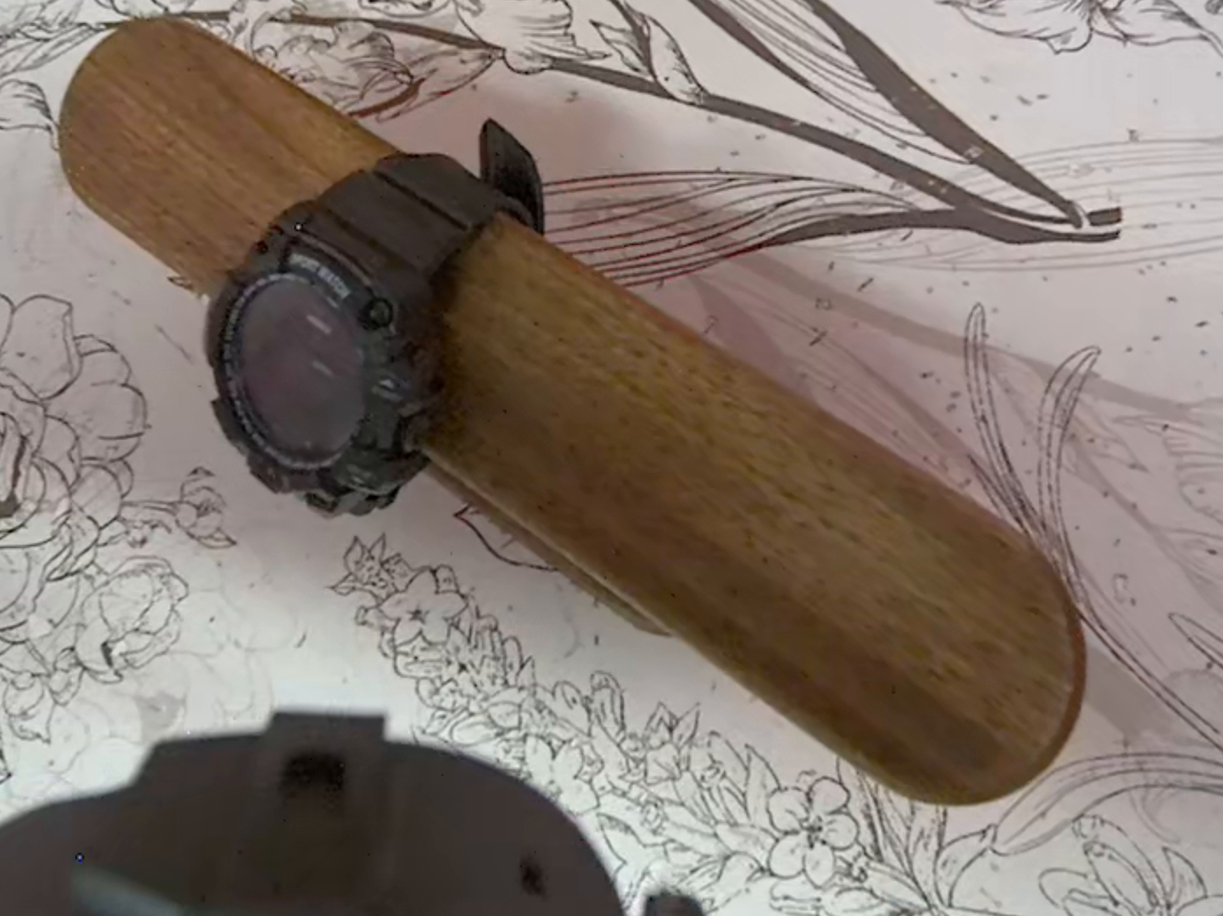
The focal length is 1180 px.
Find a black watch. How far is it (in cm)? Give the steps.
Position in the image: (335, 295)
Edge pixels: (266, 483), (433, 154)
Size in the image = √((433 − 266)² + (483 − 154)²) = 369 px
True size ≈ 7.2 cm
Depth = focal length × true size ÷ size in the image = 1180 × 7.2 ÷ 369 = 23.0 cm
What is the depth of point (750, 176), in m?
0.346
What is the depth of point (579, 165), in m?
0.356
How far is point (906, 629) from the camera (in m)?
0.210
